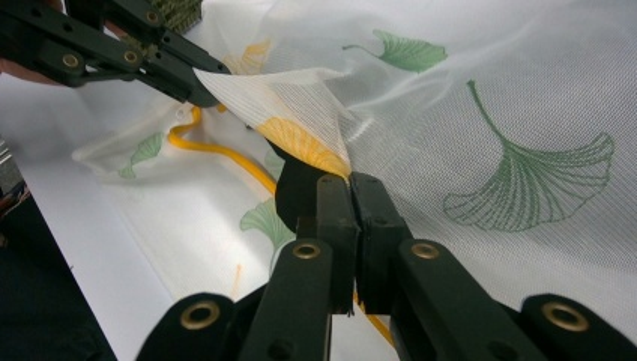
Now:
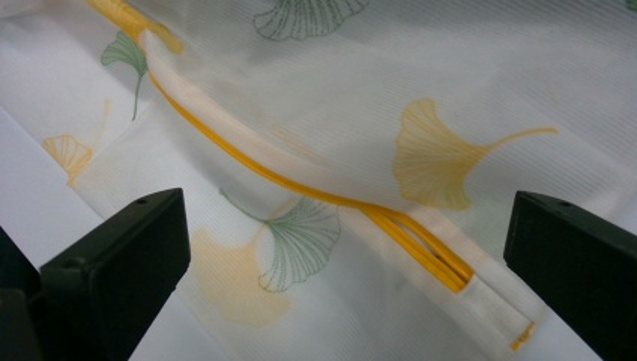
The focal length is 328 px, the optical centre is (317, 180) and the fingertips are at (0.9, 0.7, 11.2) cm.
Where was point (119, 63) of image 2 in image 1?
[254, 231]
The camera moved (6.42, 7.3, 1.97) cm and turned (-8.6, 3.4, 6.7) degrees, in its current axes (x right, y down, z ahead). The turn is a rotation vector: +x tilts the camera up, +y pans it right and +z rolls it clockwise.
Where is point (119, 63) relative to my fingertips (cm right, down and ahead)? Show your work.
In image 1: (254, 231)
Lens distortion: small
Corrected for the turn = (254, 231) rotated by (8.6, -3.4, -6.7) degrees = (238, 190)
Disparity in y = 190 - 63 = 127 px
Pixels from centre = 190 - 180 = 10 px
Depth = (focal length × move down - pixels from centre × move ahead) / disparity = (328 × 7.3 - 10 × 1.97) / 127 = (2394.4 - 19.7) / 127 = 2374.7 / 127 = 18.7 cm
Right of the camera ≈ -11.5 cm
Down from the camera ≈ -6.7 cm
Offset = (right, down, depth) - fingertips = (-11.5, -6.7, 18.7) - (0.9, 0.7, 11.2) = (-12.4, -7.4, 7.5) cm
Is that point where the fingertips would close? no
